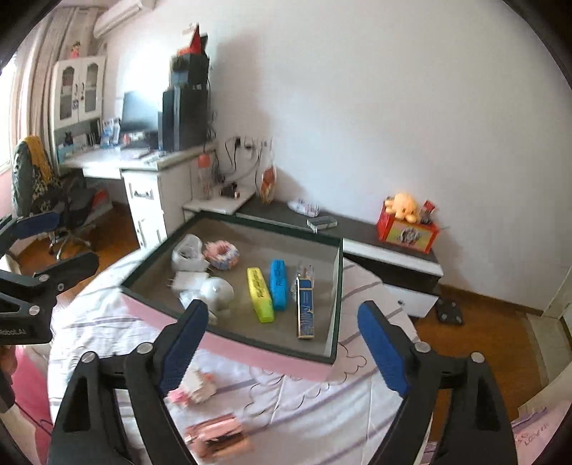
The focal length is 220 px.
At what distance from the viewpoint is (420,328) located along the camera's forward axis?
1.094m

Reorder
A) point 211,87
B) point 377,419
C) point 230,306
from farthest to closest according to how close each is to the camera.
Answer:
point 211,87 → point 230,306 → point 377,419

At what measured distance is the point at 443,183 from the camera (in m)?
1.011

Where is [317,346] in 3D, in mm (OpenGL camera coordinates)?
(46, -126, -254)

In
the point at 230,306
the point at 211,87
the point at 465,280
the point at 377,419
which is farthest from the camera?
the point at 465,280

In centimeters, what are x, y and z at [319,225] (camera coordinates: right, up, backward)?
(20.1, 10.5, -114.7)

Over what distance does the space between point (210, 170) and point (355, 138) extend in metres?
0.807

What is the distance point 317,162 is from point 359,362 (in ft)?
3.706

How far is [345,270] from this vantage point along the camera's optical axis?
15.19 inches

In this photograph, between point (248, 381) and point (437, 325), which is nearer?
point (248, 381)

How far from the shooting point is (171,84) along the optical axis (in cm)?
82.6

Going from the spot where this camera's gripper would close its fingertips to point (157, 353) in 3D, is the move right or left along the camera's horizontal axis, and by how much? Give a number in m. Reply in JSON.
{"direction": "left", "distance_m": 0.046}

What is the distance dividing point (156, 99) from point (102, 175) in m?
0.592

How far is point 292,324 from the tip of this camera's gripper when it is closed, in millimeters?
167

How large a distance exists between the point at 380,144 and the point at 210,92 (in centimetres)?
105.9

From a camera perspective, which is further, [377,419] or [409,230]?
[409,230]

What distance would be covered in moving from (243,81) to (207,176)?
0.617m

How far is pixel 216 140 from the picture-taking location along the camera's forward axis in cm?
125.2

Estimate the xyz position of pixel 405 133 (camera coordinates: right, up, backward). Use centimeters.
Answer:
(67.8, 60.9, -94.9)

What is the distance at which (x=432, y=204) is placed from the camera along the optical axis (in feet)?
3.518

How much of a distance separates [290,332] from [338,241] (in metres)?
0.182

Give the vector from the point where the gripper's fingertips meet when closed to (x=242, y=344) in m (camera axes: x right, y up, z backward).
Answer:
(-0.041, -0.064, -0.075)

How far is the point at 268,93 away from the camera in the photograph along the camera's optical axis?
1032 millimetres

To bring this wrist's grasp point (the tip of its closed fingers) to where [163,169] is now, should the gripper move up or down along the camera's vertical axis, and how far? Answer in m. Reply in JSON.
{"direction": "up", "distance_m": 0.392}

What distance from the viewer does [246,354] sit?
21.3 centimetres

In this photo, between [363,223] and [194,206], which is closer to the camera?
[194,206]

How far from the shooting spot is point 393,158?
3.425 feet
